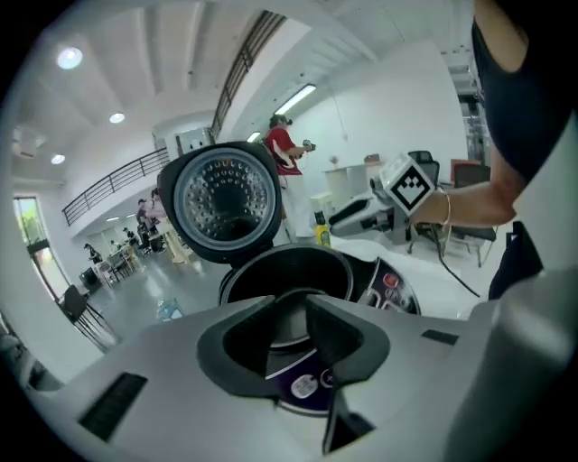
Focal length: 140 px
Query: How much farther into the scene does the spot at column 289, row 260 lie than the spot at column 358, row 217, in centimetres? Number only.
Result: 9
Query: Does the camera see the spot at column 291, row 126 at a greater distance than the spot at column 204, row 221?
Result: Yes
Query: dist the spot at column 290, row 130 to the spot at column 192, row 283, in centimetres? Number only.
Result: 383
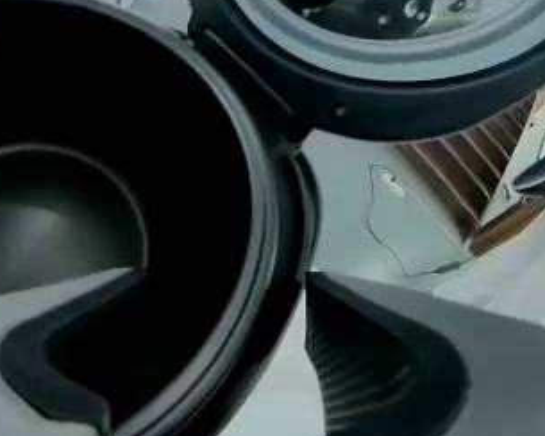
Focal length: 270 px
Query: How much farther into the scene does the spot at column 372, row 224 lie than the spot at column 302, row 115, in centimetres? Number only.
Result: 133
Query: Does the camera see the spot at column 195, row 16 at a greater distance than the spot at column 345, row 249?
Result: No
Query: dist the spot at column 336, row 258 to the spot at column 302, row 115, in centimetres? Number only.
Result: 116
